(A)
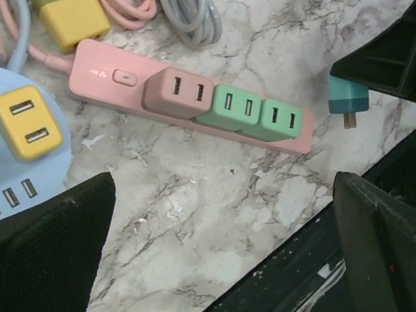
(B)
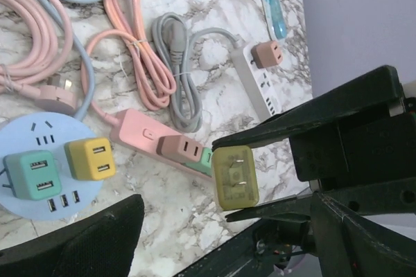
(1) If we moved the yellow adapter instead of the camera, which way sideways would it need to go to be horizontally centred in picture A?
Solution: right
